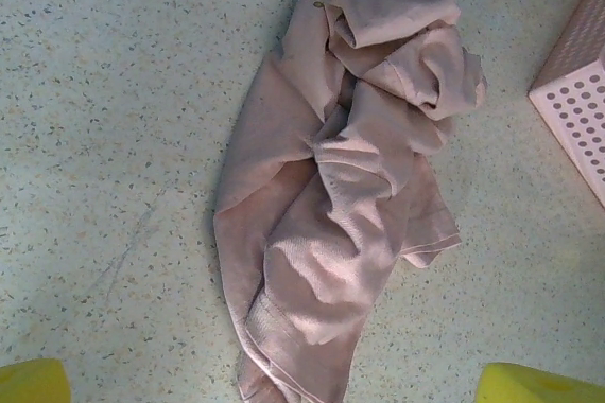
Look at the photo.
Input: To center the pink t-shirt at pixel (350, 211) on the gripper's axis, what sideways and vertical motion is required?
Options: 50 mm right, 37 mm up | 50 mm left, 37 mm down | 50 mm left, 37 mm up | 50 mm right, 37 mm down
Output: 50 mm right, 37 mm down
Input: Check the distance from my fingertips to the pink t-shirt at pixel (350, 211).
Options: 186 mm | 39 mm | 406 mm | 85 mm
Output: 186 mm
